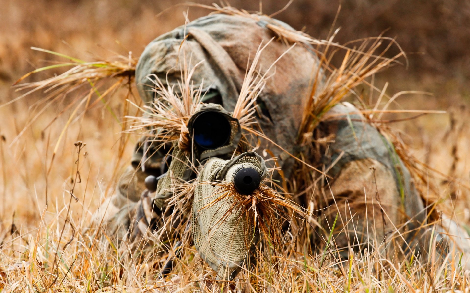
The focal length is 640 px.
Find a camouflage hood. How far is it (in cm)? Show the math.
Pixel: (231, 66)
Edge pixels: (151, 42), (309, 93)
Size in the image = sqrt((309 - 151)**2 + (93 - 42)**2) = 166 px
True size ~ 27.8 cm
Depth = focal length * true size / size in the image = 640 * 27.8 / 166 = 107.2 cm
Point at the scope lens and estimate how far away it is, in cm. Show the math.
Pixel: (211, 130)
Edge pixels: (203, 148), (219, 112)
Size in the image = sqrt((219 - 203)**2 + (148 - 112)**2) = 39 px
True size ~ 5.7 cm
Depth = focal length * true size / size in the image = 640 * 5.7 / 39 = 93.5 cm
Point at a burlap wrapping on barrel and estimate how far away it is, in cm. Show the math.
Pixel: (216, 219)
Edge pixels: (220, 277), (225, 160)
Size in the image = sqrt((225 - 220)**2 + (277 - 160)**2) = 117 px
True size ~ 15.9 cm
Depth = focal length * true size / size in the image = 640 * 15.9 / 117 = 87.0 cm
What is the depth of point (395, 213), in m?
1.086
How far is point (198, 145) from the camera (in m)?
0.931
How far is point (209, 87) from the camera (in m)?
1.012
